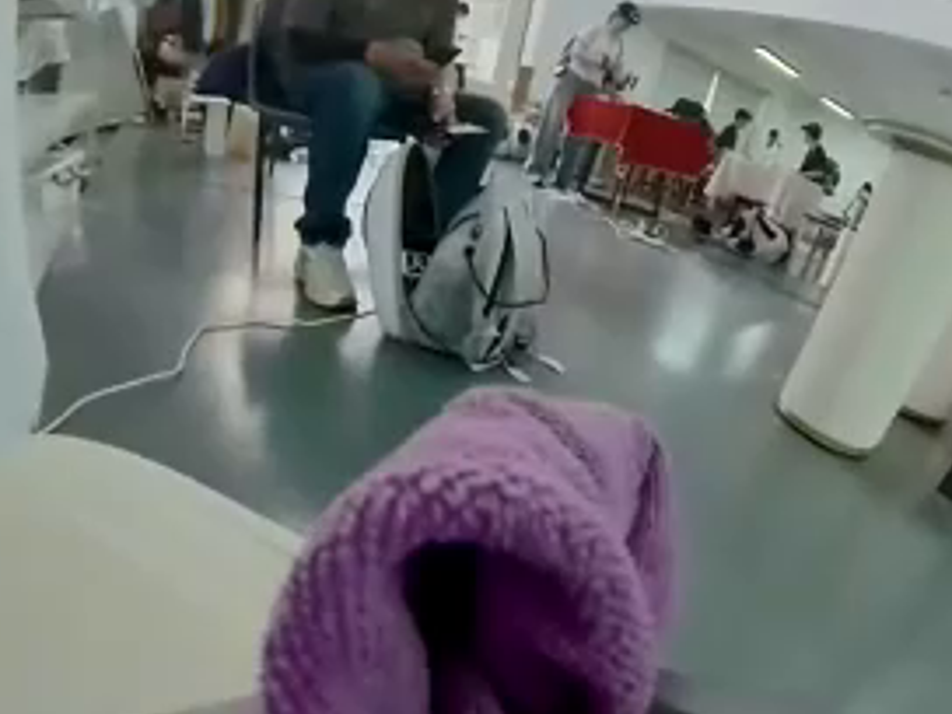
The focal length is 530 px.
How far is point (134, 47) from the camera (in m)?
3.447
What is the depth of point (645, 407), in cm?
120.7
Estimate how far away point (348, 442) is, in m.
0.852
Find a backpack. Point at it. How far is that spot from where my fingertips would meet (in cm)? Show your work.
Where the fingertips would meet: pixel (495, 653), depth: about 10.7 cm
Backpack: pixel (467, 288), depth: about 108.0 cm
Ahead = object depth - fingertip depth = 108.0 - 10.7 = 97.3 cm
Right of the fingertips: about -12.0 cm
Down from the fingertips: about -29.4 cm
Distance = sqrt(ahead^2 + right^2 + down^2) = sqrt(97.3^2 + (-12.0)^2 + (-29.4)^2) = 102.4 cm
